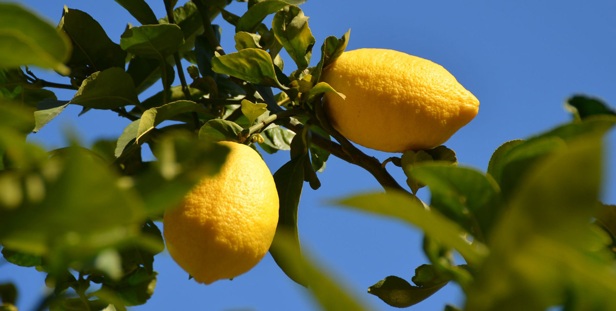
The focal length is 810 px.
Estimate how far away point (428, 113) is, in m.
0.462
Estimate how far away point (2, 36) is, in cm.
24.4
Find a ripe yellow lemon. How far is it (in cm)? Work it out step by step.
Location: (395, 100)
Opposite edges: (321, 78), (474, 115)
Size in the image = sqrt((474 - 321)**2 + (115 - 78)**2) = 157 px
Actual size ~ 9.2 cm
Distance from the camera = focal length * actual size / size in the image = 810 * 9.2 / 157 = 47.5 cm
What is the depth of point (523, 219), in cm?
22.6
